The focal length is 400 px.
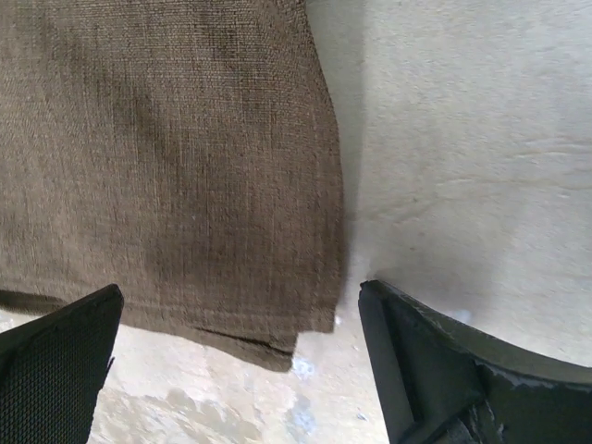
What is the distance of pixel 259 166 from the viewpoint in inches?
5.57

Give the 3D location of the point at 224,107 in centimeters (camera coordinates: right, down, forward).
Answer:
(-2.5, -3.9, 13.6)

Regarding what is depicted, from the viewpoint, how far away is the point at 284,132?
0.135m

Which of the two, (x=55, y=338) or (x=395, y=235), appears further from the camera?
(x=395, y=235)

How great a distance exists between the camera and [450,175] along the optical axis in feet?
0.435

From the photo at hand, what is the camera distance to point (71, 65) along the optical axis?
0.451ft

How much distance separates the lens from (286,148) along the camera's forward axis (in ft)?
0.448

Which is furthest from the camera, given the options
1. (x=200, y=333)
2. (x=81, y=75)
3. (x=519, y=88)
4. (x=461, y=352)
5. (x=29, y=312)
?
(x=29, y=312)

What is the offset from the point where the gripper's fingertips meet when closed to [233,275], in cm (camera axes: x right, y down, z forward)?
(-0.7, -0.5, 1.1)

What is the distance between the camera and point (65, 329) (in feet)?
0.329

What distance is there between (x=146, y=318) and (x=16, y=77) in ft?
0.358

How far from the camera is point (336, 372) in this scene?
180 millimetres

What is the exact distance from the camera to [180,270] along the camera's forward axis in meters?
0.160

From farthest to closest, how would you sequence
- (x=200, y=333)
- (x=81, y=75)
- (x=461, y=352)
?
(x=200, y=333) > (x=81, y=75) > (x=461, y=352)

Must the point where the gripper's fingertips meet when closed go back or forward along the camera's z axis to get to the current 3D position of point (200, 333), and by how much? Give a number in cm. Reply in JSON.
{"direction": "forward", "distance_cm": 2.3}

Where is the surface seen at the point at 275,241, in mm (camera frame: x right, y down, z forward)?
(-8, 8, 151)

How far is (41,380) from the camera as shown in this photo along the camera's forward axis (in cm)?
8.9

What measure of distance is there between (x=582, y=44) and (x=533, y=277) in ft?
0.234

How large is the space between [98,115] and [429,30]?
0.381 ft

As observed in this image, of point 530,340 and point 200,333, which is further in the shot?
point 200,333

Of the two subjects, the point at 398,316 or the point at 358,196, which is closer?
the point at 398,316

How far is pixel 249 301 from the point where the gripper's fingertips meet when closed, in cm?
1.3

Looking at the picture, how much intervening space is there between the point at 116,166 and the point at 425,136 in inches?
4.45

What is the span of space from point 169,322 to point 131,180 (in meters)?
0.063

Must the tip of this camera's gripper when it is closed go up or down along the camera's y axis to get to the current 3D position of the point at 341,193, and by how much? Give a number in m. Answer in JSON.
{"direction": "up", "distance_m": 0.036}

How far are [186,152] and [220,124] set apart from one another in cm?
1.7

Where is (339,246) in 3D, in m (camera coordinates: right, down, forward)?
(0.016, 0.009, 0.150)
